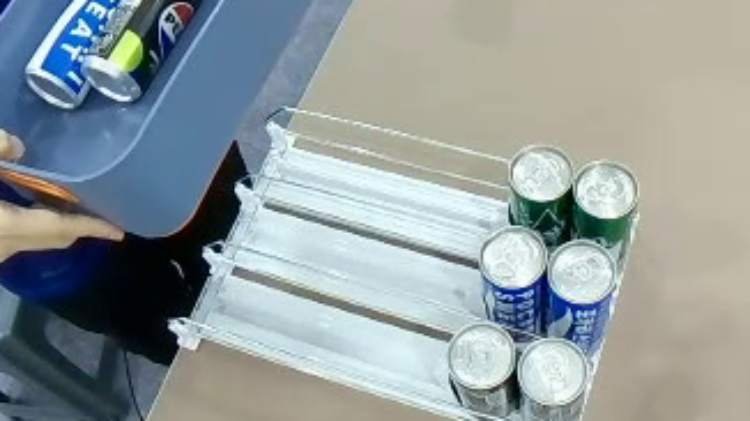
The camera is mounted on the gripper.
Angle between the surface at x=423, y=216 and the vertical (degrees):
89°
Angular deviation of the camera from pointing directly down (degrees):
29°
